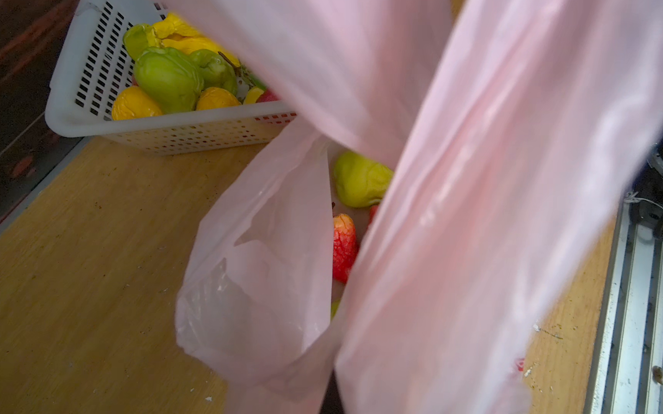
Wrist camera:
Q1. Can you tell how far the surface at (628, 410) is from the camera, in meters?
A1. It's roughly 0.230 m from the lens.

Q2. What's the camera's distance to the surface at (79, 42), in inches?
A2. The surface at (79, 42) sits about 13.3 in away.

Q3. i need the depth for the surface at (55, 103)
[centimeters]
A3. The camera is 30.4 cm from the surface at (55, 103).

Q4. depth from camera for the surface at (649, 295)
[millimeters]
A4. About 260 mm from the camera.

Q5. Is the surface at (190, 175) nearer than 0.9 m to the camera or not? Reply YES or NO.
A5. YES.

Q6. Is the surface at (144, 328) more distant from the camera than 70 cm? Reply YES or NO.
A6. NO.

